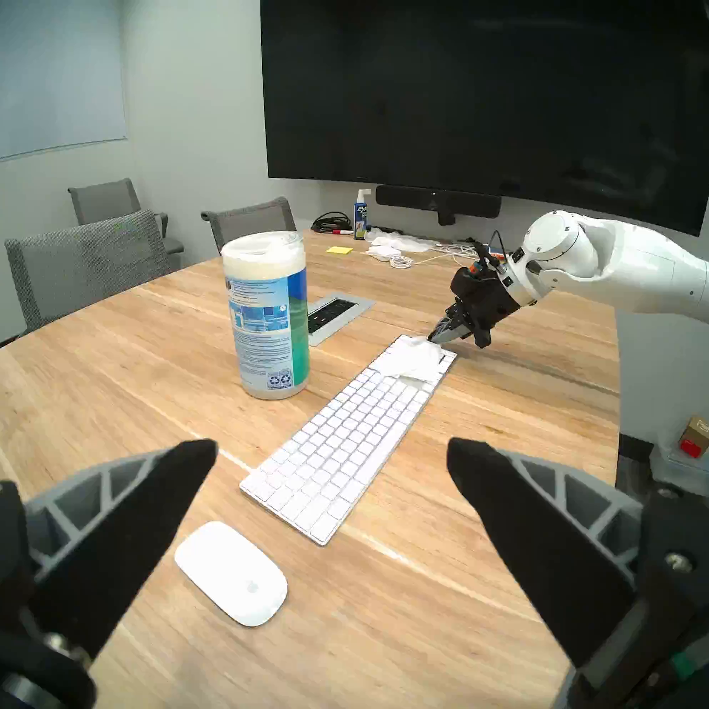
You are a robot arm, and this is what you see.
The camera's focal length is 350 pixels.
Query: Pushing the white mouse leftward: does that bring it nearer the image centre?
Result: no
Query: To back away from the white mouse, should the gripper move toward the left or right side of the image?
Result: right
